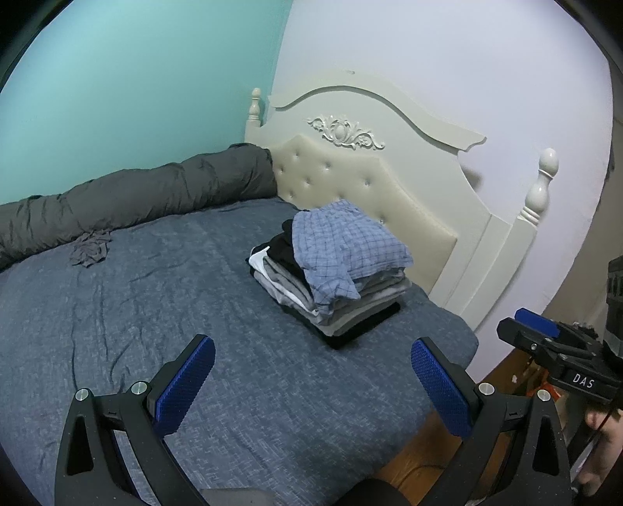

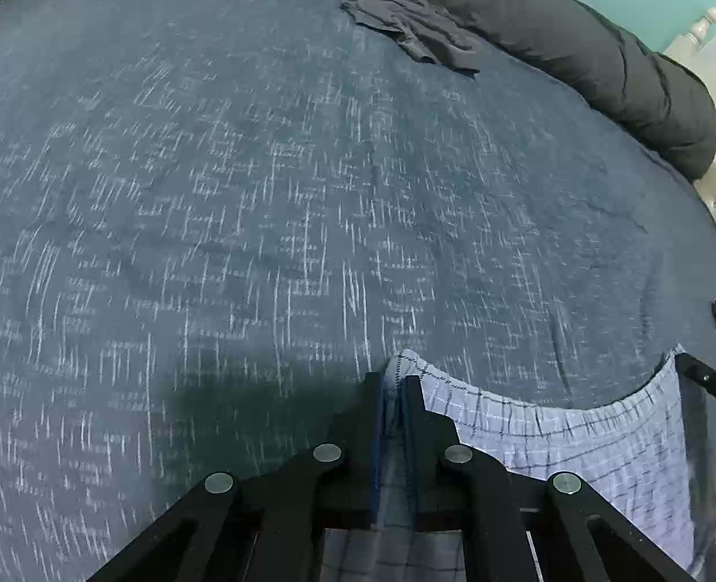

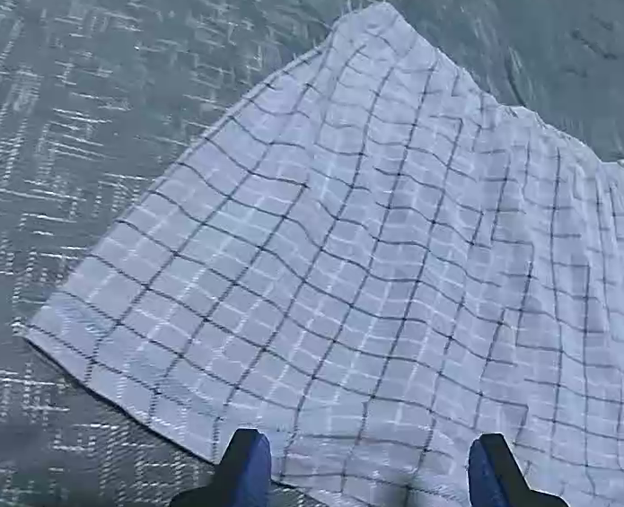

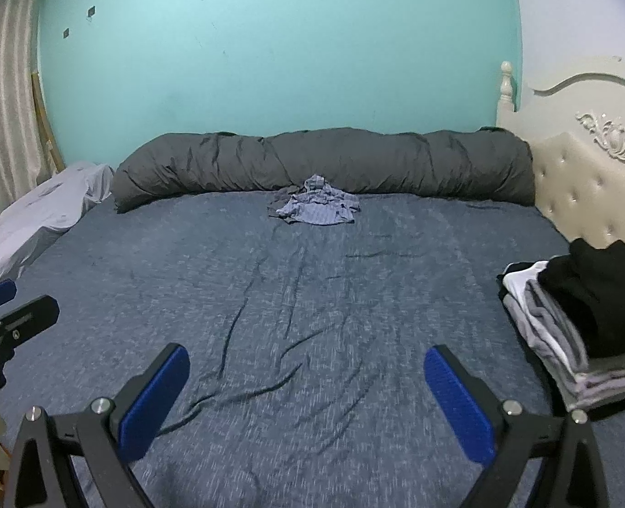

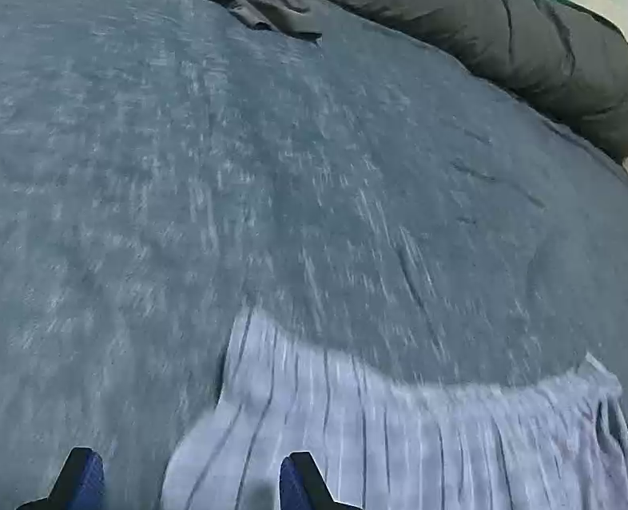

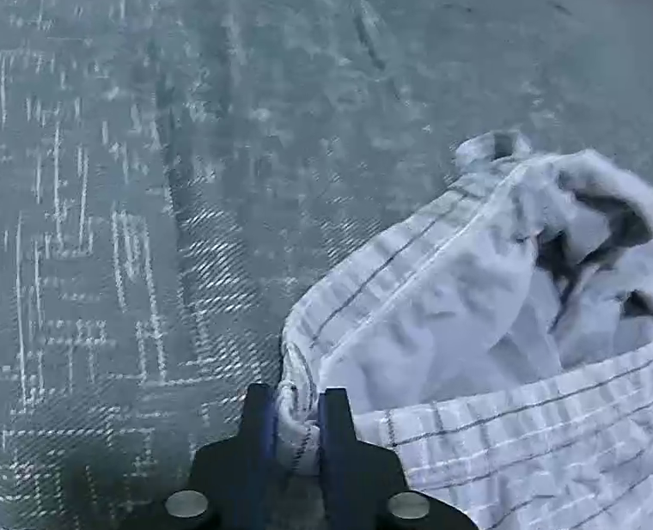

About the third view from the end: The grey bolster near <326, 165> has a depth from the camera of 95cm.
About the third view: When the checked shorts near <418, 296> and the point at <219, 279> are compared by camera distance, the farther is the checked shorts near <418, 296>.
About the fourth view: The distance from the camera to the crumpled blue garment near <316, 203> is 88cm.
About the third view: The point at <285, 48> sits 24cm from the camera.
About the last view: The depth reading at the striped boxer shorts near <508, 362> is 17cm.
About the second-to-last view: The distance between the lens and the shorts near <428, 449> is 20cm.
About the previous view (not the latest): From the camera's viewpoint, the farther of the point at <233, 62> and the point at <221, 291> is the point at <233, 62>.
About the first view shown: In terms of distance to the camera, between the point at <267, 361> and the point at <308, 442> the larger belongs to the point at <267, 361>.
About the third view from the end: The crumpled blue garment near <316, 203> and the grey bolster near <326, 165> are 17cm apart.
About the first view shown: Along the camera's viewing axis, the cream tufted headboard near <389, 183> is 69cm out.
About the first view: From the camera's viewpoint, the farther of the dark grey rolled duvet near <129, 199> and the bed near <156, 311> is the dark grey rolled duvet.
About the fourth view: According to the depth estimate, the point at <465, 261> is 64cm from the camera.
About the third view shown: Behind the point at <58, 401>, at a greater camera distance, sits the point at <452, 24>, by 21cm.
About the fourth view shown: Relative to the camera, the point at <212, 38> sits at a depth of 94cm.
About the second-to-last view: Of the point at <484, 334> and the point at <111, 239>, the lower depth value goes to the point at <111, 239>.
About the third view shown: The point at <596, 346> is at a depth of 23cm.
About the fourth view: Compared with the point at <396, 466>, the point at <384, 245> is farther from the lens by 42cm.
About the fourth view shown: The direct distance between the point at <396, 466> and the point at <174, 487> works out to 32cm.
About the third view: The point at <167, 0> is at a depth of 23cm.
